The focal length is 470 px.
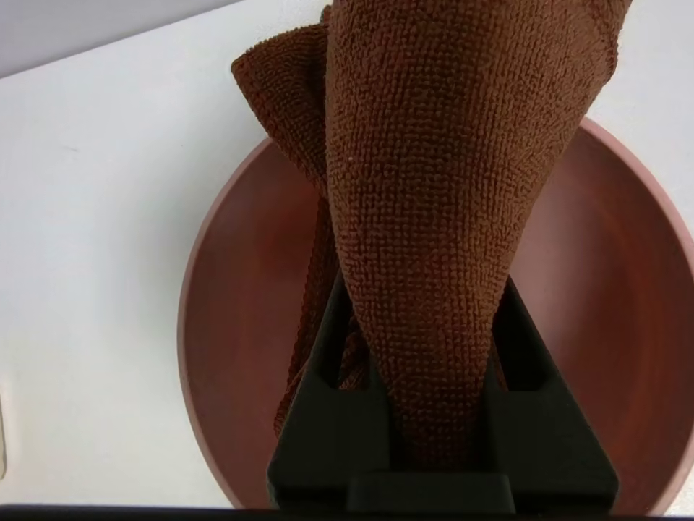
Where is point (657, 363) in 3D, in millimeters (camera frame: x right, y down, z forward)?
(90, 30, 129)

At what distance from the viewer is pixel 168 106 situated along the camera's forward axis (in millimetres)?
263

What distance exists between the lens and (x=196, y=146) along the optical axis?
0.254 meters

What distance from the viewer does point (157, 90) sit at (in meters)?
0.266

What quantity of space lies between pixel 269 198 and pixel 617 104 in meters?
0.149

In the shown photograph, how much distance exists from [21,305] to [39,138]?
3.93 inches

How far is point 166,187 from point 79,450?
149 millimetres

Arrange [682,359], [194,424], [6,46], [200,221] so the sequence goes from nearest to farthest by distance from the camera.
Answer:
1. [682,359]
2. [194,424]
3. [200,221]
4. [6,46]

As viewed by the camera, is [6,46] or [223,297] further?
[6,46]

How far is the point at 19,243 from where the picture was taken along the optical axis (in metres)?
0.286

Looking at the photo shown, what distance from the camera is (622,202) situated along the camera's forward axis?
0.443 ft

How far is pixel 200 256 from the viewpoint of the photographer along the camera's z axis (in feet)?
0.525

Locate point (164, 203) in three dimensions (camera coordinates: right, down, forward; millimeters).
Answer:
(-97, -30, 257)

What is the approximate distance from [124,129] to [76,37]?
0.064 m

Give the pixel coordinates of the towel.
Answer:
(442, 181)

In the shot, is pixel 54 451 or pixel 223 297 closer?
pixel 223 297

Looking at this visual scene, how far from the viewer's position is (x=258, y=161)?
0.161 meters

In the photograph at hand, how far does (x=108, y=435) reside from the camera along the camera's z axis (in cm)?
25.2
